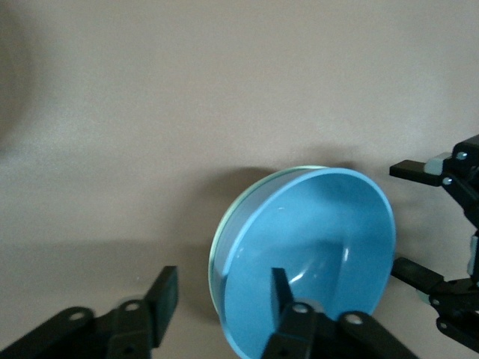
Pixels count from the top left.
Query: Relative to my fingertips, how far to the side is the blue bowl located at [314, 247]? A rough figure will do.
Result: 7 centimeters right or so.
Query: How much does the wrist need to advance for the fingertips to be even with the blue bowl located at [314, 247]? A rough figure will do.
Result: The blue bowl located at [314, 247] is 7 centimeters ahead.
